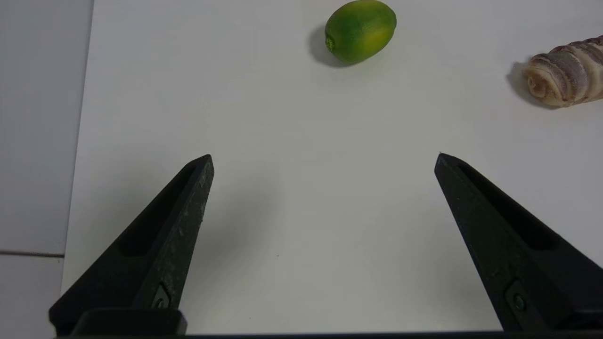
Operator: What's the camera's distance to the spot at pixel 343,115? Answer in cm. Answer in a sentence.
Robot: The spot at pixel 343,115 sits 35.5 cm from the camera.
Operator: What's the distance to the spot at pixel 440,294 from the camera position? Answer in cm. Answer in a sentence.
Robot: The spot at pixel 440,294 lies at roughly 28.6 cm from the camera.
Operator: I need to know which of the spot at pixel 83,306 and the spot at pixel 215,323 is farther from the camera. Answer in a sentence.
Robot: Of the spot at pixel 83,306 and the spot at pixel 215,323, the more remote from the camera is the spot at pixel 215,323.
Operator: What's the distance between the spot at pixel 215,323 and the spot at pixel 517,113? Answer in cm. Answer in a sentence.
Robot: In the real scene, the spot at pixel 215,323 and the spot at pixel 517,113 are separated by 39.5 cm, point to point.
